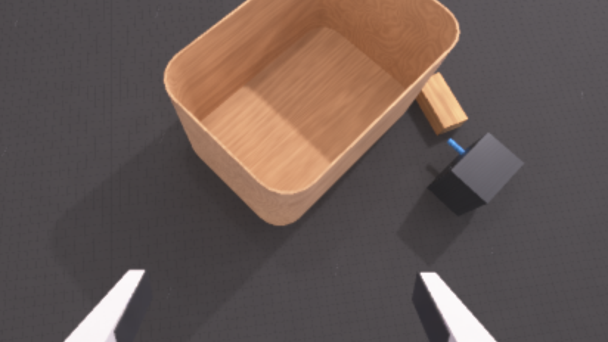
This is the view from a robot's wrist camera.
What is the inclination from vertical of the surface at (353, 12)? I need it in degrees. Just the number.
0
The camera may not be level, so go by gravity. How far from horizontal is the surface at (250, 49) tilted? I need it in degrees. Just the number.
90
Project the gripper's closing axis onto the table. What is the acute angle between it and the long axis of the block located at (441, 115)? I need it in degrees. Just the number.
66
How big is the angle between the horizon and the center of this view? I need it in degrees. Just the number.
70
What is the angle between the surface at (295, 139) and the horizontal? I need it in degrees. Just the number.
0
